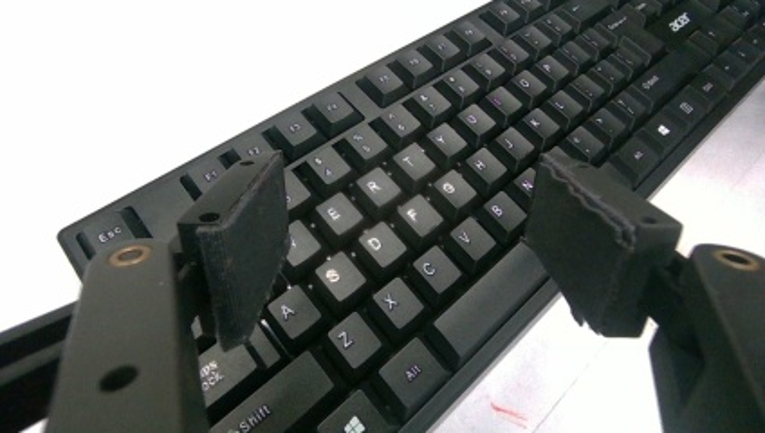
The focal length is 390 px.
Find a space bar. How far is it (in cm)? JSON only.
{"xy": [482, 311], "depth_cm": 13.5}
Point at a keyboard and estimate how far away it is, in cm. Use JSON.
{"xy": [603, 82], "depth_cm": 19.4}
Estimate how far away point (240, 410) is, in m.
0.112
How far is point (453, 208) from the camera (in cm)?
15.0
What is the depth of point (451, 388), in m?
0.126
